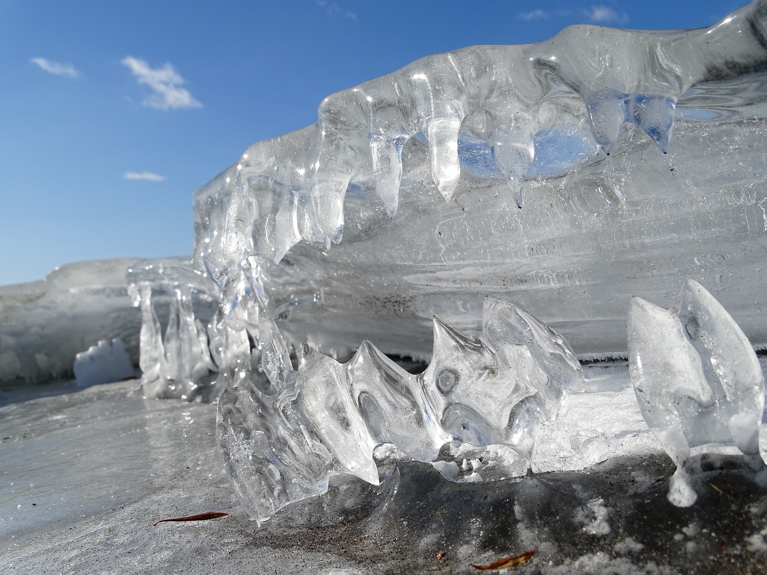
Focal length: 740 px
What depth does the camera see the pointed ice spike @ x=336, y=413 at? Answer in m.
0.428 m
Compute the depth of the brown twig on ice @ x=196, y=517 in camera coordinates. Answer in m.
0.422 m
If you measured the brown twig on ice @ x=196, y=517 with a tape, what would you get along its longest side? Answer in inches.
1.8 in
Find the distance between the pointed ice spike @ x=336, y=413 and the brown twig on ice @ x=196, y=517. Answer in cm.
9.8 cm
